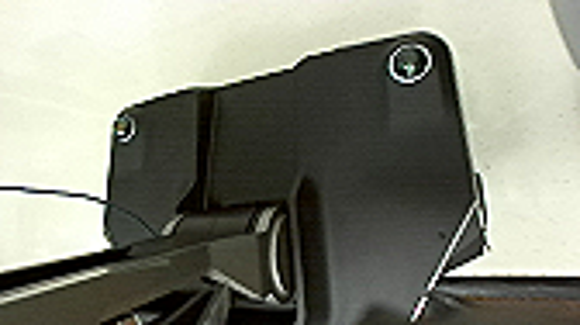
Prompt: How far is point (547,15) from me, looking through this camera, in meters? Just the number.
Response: 0.609

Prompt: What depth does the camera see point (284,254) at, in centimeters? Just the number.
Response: 40.3

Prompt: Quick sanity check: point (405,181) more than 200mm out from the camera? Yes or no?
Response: Yes.

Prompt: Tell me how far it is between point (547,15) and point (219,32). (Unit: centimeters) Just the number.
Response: 77.3

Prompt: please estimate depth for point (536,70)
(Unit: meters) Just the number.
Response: 0.613

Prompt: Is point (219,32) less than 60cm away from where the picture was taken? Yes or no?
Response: No.

